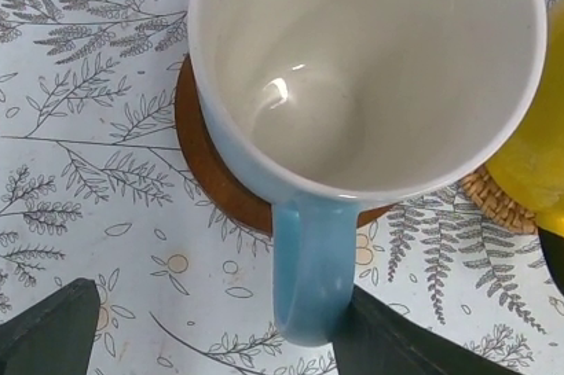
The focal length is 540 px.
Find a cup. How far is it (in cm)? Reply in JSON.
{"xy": [366, 22], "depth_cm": 17.8}
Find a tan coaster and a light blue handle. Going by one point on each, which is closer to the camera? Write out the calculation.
Tan coaster: at (216, 180), depth ~ 21.8 cm
Light blue handle: at (314, 231), depth ~ 12.8 cm
Comparison: 12.8 < 21.8
Closer to the camera: light blue handle
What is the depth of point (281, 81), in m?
0.219
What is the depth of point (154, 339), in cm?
22.4
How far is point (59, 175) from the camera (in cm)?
22.9
